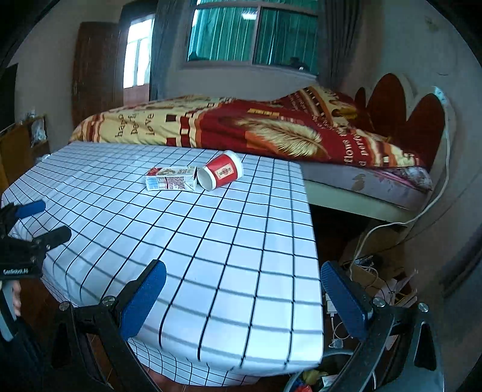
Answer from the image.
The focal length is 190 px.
Q1. With respect to the red paper cup seen at (225, 169), what is the relative position of the cardboard box seen at (173, 177) along the camera's left/right, up/down and forward/back axes? In inches, please. Count right and up and forward as positive.
A1. -4.1, -0.7, -0.6

Q2. I'm curious, is the red paper cup wider than 4 in?
A2. no

